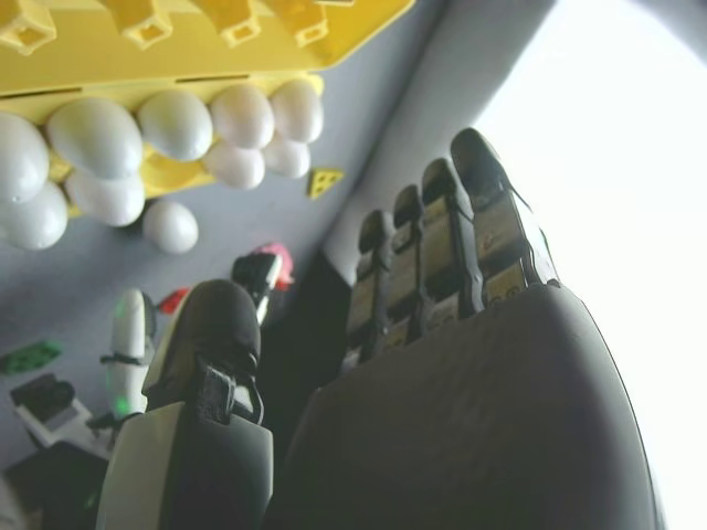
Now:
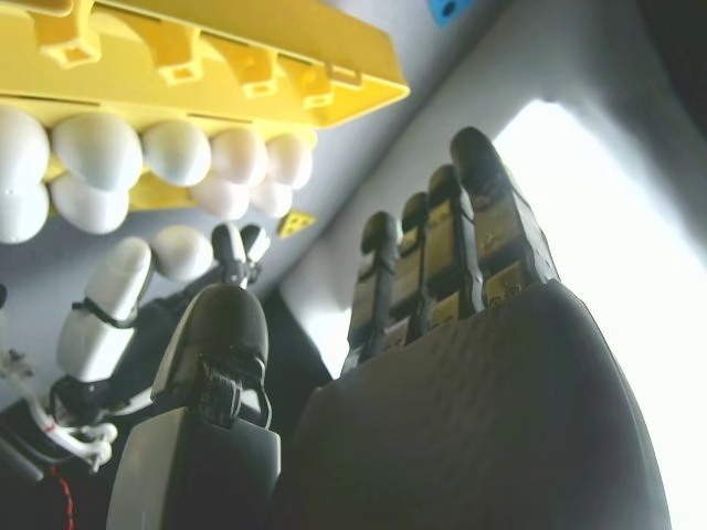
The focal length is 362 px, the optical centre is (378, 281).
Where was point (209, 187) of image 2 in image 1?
[220, 157]
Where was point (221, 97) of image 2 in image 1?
[207, 54]
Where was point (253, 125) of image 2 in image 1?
[250, 79]
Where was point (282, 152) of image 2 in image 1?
[287, 105]
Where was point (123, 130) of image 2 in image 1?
[114, 113]
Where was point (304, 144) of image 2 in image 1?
[310, 90]
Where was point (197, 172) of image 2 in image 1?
[201, 144]
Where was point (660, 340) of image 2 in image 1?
out of view
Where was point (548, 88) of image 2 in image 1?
out of view
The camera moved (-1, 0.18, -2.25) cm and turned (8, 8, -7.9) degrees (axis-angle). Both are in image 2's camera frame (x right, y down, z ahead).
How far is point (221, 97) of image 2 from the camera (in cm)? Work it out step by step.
Match in image 1: (207, 54)
Lens distortion: small
Corrected for the turn = (207, 54) rotated by (-8, -8, 7.9) degrees = (188, 82)
Parallax in x = 188 − 221 = -33 px
Pixels from centre = 188 − 378 = -190 px
Depth = (focal length × move right − pixels from centre × move ahead) ÷ parallax = (362 × (-1) − (-190) × (-2.25)) ÷ (-33) = (-362 − 427.5) ÷ (-33) = -789.5 ÷ (-33) = 23.9 cm
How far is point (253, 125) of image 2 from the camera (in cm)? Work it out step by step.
Match in image 1: (250, 79)
Lens distortion: small
Corrected for the turn = (250, 79) rotated by (-8, -8, 7.9) degrees = (227, 114)
Parallax in x = 227 − 253 = -26 px
Pixels from centre = 227 − 378 = -151 px
Depth = (focal length × move right − pixels from centre × move ahead) ÷ parallax = (362 × (-1) − (-151) × (-2.25)) ÷ (-26) = (-362 − 339.75) ÷ (-26) = -701.75 ÷ (-26) = 27.0 cm
